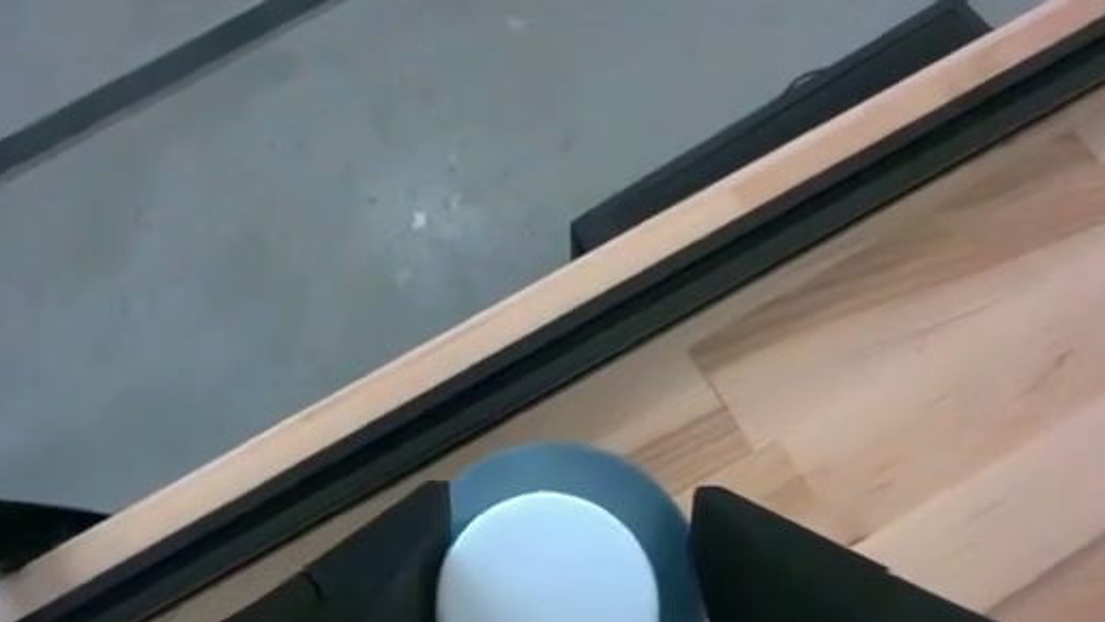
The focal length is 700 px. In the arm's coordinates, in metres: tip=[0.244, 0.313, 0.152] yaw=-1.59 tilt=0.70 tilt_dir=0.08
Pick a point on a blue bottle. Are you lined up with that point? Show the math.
Blue bottle: pixel (552, 605)
Going straight down, the gripper lands at: (574, 513)
Error right in the image ≈ -0.004 m
Error up in the image ≈ -0.015 m
Image right, in the arm's axes = (cos(yaw), sin(yaw)) = (cos(-1.59), sin(-1.59)) = (-0.019, -1.000)
Image up, in the arm's axes = (-sin(yaw), cos(yaw)) = (1.000, -0.019)
Move = error right · image right + error up · image up = -0.004 · (-0.019, -1.000) + (-0.015) · (1.000, -0.019) = (-0.015, 0.004) m
Goal = tip + move = (0.244, 0.313) + (-0.015, 0.004) = (0.229, 0.317) m
Length of the move = √((-0.015)² + 0.004²) = 0.016 m
Lined up (within 0.02 m)? 0.016 < 0.02, so yes
